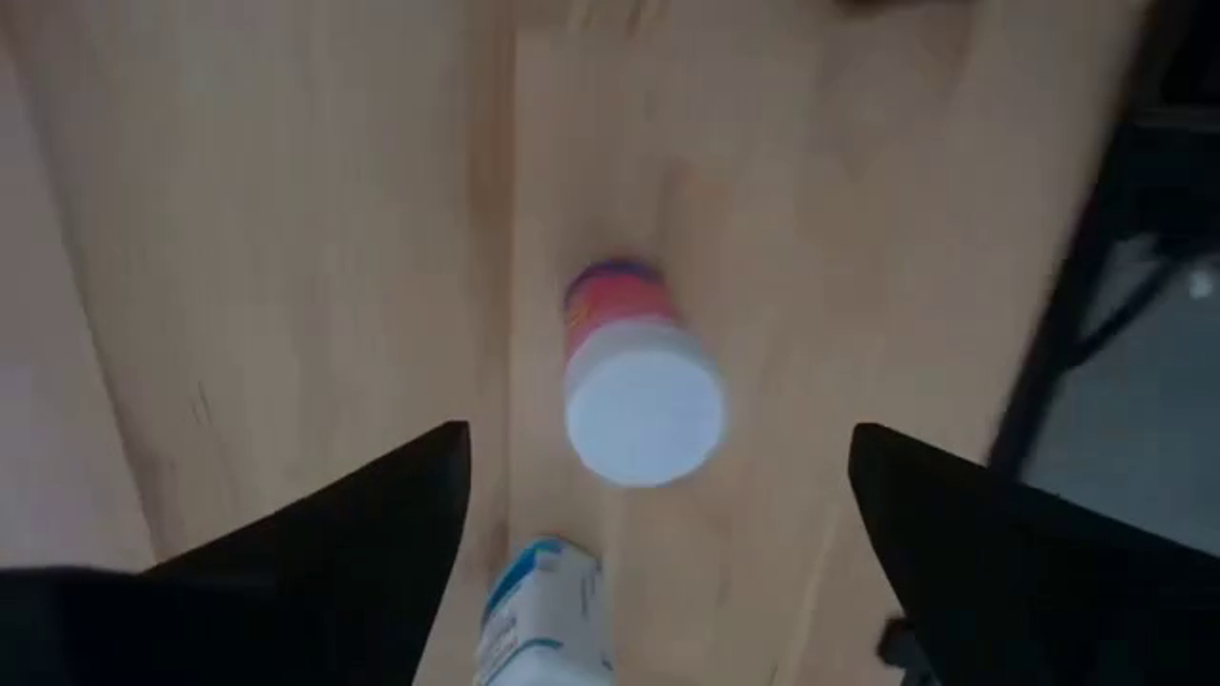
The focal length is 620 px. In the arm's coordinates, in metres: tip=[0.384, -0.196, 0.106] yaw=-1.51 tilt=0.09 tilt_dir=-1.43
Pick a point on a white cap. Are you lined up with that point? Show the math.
White cap: at (645, 397)
Going straight down, the gripper lands at: (644, 381)
Error right in the picture ≈ 0.001 m
Error up in the picture ≈ -0.004 m
Picture right, in the arm's axes = (cos(yaw), sin(yaw)) = (cos(-1.51), sin(-1.51)) = (0.061, -0.998)
Picture up, in the arm's axes = (-sin(yaw), cos(yaw)) = (0.998, 0.061)
Move = error right × picture right + error up × picture up = 0.001 × (0.061, -0.998) + (-0.004) × (0.998, 0.061) = (-0.004, -0.001) m
Goal = tip + move = (0.384, -0.196) + (-0.004, -0.001) = (0.380, -0.197) m
Distance to move = √((-0.004)² + (-0.001)²) = 0.004 m
Lined up (within 0.02 m)? 0.004 < 0.02, so yes
